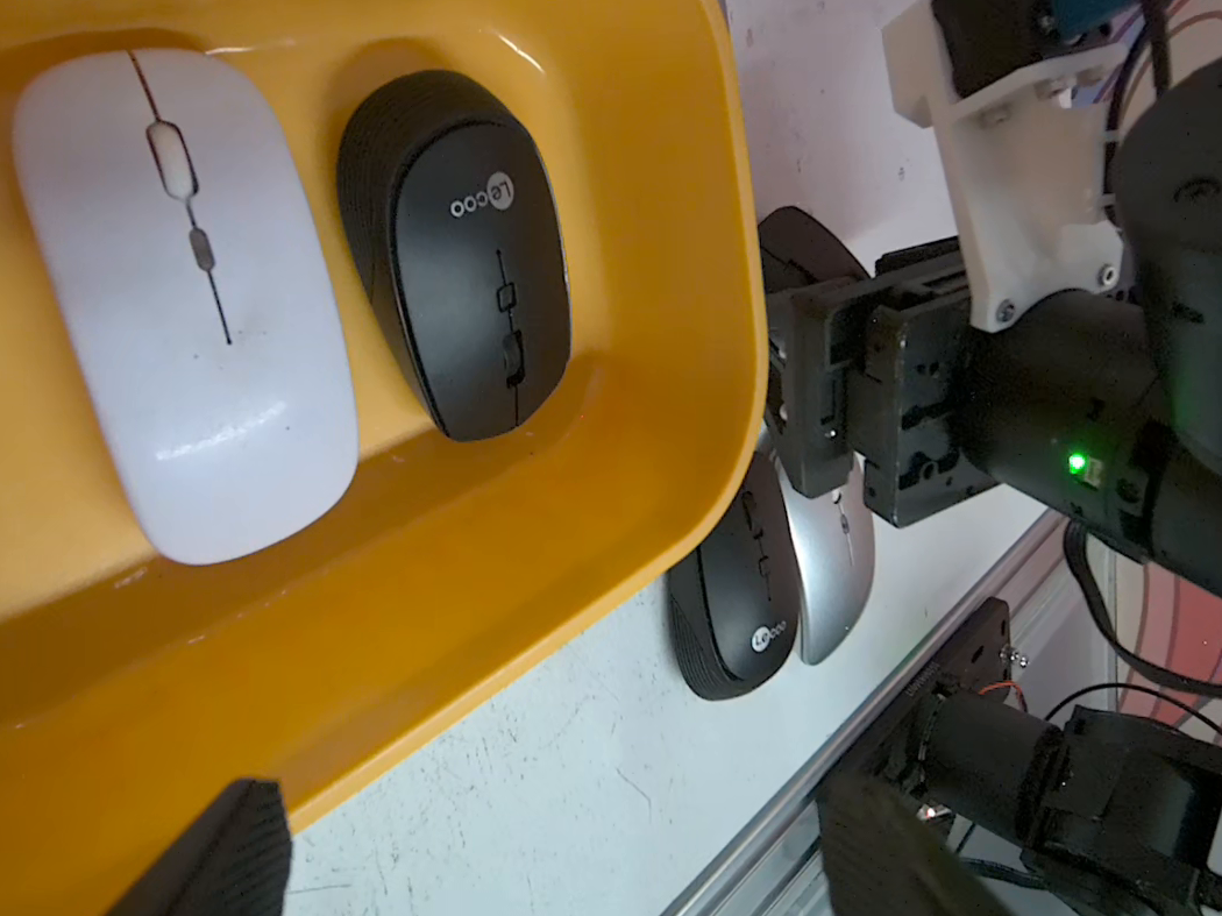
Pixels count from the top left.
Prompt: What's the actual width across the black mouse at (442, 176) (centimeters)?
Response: Maybe 5.7 cm.

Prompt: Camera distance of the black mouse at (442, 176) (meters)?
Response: Close to 0.199 m.

